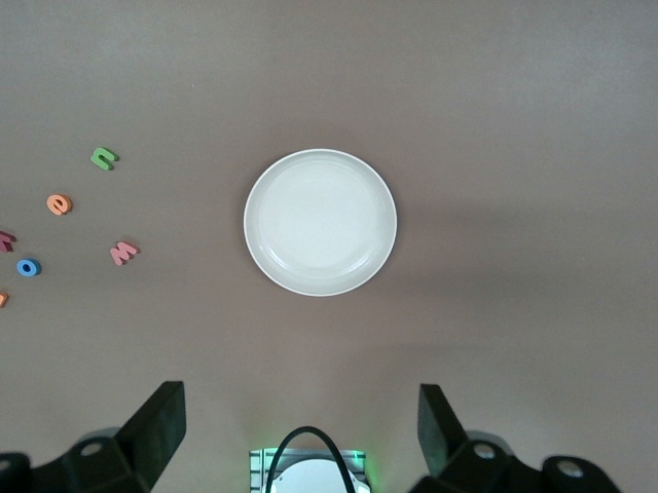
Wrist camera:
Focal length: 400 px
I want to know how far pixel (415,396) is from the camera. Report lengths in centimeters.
The depth is 64.0 cm.
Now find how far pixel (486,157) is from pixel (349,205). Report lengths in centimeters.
Close to 19.1 cm.
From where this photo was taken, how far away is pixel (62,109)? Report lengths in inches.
Close to 19.0 in.
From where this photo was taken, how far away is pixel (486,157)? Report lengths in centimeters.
Roughly 51.8 cm.
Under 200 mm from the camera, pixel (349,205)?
No
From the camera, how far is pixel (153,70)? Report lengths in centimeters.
About 47.2 cm from the camera.
